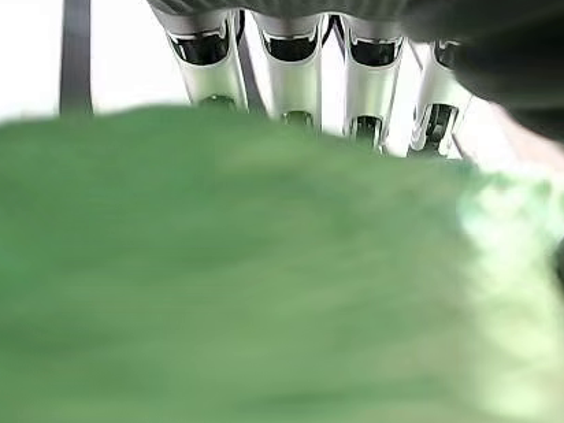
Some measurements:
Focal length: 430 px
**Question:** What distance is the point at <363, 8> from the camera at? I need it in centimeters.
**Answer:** ~9.0 cm

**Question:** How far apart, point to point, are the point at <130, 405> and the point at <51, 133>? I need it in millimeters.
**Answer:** ~61 mm

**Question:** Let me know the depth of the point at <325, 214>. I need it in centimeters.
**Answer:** ~9.5 cm

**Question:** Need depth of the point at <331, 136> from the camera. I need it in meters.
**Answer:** ~0.112 m

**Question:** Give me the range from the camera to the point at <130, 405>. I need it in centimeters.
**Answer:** ~7.3 cm

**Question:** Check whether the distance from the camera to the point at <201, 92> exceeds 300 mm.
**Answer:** no

